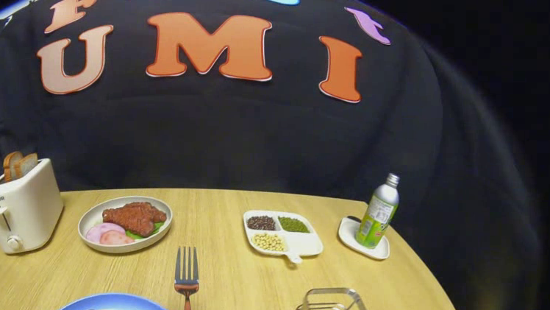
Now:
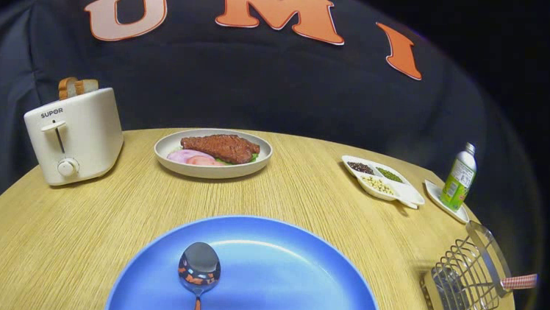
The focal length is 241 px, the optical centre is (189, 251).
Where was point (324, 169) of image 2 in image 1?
[222, 229]
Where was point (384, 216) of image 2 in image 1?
[264, 274]
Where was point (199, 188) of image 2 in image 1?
[106, 261]
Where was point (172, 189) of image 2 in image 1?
[87, 263]
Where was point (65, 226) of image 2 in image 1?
[14, 290]
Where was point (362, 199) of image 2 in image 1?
[247, 259]
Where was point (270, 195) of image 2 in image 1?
[159, 265]
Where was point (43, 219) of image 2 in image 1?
[1, 282]
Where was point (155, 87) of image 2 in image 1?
[93, 147]
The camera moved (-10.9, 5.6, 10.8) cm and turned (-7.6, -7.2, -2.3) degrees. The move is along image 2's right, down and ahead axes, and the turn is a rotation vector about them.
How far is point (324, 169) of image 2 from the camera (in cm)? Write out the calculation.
Same point in image 1: (222, 229)
Lens distortion: too large to triangulate
Estimated depth ≈ 35.8 cm
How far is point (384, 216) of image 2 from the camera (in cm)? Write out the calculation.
Same point in image 1: (264, 274)
Lens distortion: too large to triangulate
Estimated depth ≈ 25.6 cm
